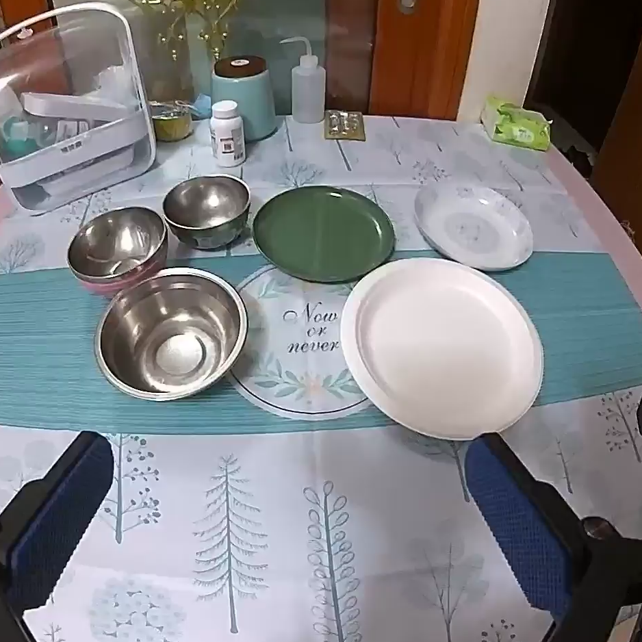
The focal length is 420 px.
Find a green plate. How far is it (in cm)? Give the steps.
Position in the image: (323, 234)
Endpoints: (252, 228), (394, 239)
Apparent span = sqrt((394 - 252)**2 + (239 - 228)**2) = 142 px
Actual span ~ 17.5 cm
Distance = focal length * actual span / apparent span = 420 * 17.5 / 142 = 51.8 cm
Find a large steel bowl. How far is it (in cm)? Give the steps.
Position in the image: (171, 332)
Endpoints: (102, 372), (241, 300)
Apparent span = sqrt((241 - 102)**2 + (372 - 300)**2) = 157 px
Actual span ~ 14.8 cm
Distance = focal length * actual span / apparent span = 420 * 14.8 / 157 = 39.6 cm
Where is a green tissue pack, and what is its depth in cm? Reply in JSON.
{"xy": [513, 126], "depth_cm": 67.8}
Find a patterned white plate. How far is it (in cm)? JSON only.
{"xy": [467, 222], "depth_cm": 54.5}
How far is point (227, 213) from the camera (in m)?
0.51
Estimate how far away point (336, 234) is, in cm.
52.2
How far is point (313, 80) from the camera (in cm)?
65.4
